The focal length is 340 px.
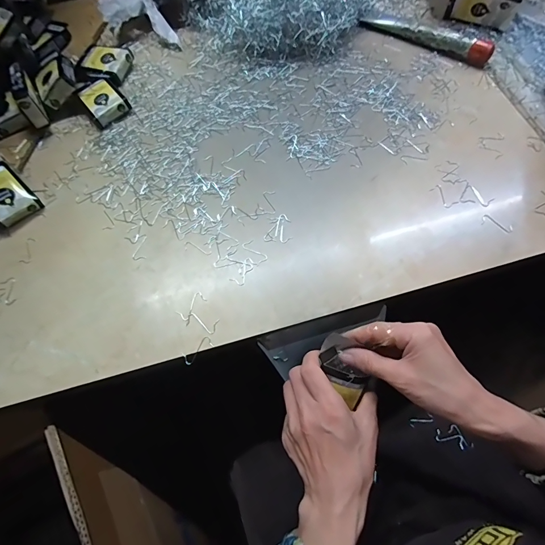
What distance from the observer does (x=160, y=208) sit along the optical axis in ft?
1.449

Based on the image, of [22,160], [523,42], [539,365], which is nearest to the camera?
[22,160]

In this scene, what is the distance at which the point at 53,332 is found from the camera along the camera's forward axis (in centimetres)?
38.3

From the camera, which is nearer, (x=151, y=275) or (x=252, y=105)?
(x=151, y=275)

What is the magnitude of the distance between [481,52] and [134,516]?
786mm

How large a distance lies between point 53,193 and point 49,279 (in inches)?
4.99

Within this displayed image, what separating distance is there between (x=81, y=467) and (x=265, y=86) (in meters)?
0.559

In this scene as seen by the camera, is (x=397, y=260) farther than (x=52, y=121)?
No

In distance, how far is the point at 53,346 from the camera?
0.376 meters

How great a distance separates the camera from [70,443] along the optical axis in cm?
39.2

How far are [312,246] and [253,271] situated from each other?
76mm

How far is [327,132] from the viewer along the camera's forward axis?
1.566ft

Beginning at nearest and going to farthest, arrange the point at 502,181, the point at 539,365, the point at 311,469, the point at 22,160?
the point at 311,469, the point at 502,181, the point at 22,160, the point at 539,365

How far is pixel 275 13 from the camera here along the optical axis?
496 millimetres

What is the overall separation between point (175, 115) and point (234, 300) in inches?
12.04

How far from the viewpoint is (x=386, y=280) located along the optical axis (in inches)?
15.17

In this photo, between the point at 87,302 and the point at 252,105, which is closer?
the point at 87,302

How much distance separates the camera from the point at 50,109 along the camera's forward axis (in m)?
0.502

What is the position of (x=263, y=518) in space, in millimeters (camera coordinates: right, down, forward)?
(-13, 343, 478)

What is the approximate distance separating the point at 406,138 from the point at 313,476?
1.391 ft

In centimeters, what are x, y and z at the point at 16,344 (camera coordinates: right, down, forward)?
(-28.5, 8.0, 38.1)

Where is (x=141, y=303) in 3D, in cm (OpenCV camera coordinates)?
(-14.8, 3.5, 38.9)

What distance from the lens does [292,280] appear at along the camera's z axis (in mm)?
393
